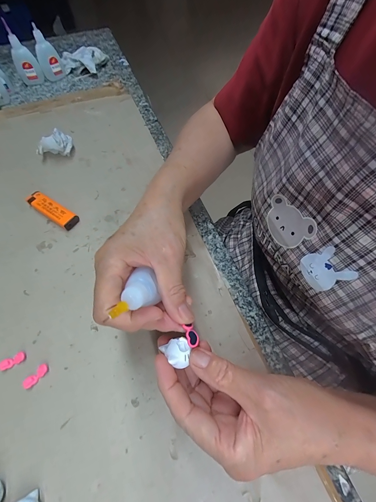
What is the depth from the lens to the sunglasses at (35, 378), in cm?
22.2
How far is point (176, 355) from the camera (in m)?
0.175
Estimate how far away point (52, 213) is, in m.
0.314
